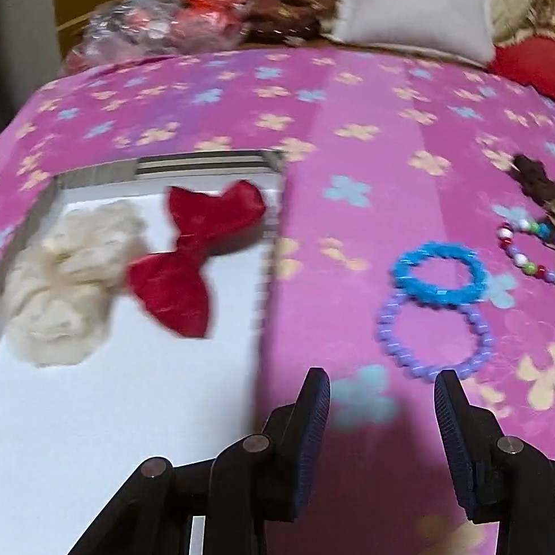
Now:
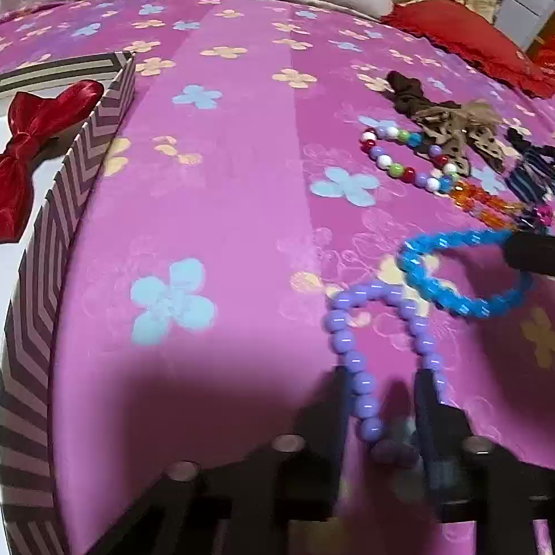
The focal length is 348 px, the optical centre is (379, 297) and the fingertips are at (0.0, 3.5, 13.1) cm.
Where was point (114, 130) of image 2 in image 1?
[277, 228]
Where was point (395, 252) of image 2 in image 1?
[531, 351]
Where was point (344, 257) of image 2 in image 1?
[493, 359]
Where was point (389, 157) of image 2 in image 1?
[524, 256]
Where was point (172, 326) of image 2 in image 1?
[367, 421]
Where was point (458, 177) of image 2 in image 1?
out of view
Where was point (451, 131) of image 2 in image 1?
out of view
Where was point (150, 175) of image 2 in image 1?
[325, 282]
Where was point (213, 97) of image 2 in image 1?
[362, 192]
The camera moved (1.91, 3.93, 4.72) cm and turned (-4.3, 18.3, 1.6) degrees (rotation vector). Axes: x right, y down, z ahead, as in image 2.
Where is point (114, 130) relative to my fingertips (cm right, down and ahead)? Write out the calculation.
Match in image 1: (277, 228)
Lens distortion: too large to triangulate
Depth by eye ≈ 14.0 cm
Right of the camera ≈ -15.3 cm
Down from the camera ≈ -9.7 cm
From the fingertips = (right, down, depth) - fingertips = (-15.3, -9.7, 14.0) - (0.0, 3.5, 13.1) = (-15.3, -13.2, 0.9) cm
Would the fingertips close on that exact spot? no
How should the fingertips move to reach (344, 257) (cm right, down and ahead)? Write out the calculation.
Match in image 1: (493, 359)
Lens distortion: small
With the camera's turn undone = (493, 359) rotated by (4.3, -18.3, -1.6) degrees = (379, 328)
Shift in y = 328 - 257 = 71 px
Pixels from centre = 328 - 297 = 31 px
Depth = (focal length · move down - pixels from centre · move ahead) / shift = (348 · 3.93 - 31 · 4.72) / 71 = (1367.64 - 146.32) / 71 = 1221.32 / 71 = 17.2 cm
Right of the camera = (x - centre x) · depth / focal length = (344 - 379) · 17.2 / 348 = -1.7 cm
Down from the camera = (y - centre y) · depth / focal length = (257 - 297) · 17.2 / 348 = -2.0 cm
From the fingertips = (right, down, depth) - fingertips = (-1.7, -2.0, 17.2) - (0.0, 3.5, 13.1) = (-1.7, -5.5, 4.1) cm
Would the fingertips close on that exact spot? no
